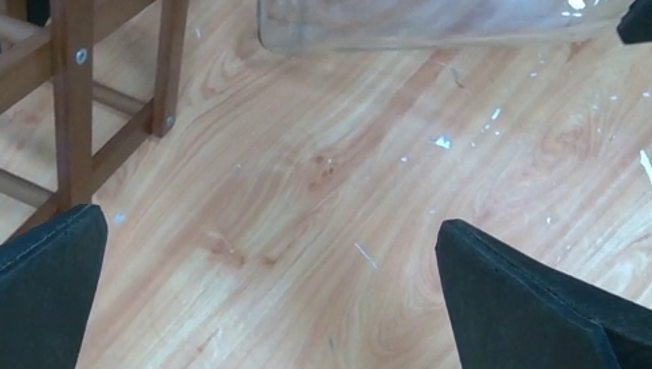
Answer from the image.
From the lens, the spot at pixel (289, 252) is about 40 cm away.
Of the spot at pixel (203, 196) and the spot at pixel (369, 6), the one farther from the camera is the spot at pixel (203, 196).
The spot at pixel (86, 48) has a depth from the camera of 25 cm.
